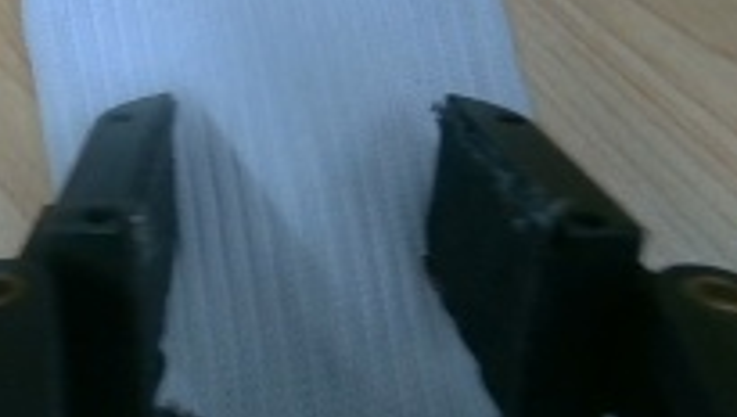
1. Distance from camera to the surface at x=59, y=26: does it exceed 70 millimeters? Yes or no?
Yes
2. So how far away from us is the surface at x=400, y=66 in this picture?
102 millimeters
3. From where this photo was taken, how far away is the surface at x=602, y=80?
123 millimeters
4. distance camera the surface at x=131, y=404
74 millimeters
5. What distance is the surface at x=257, y=221 from the camera at?
95 millimeters
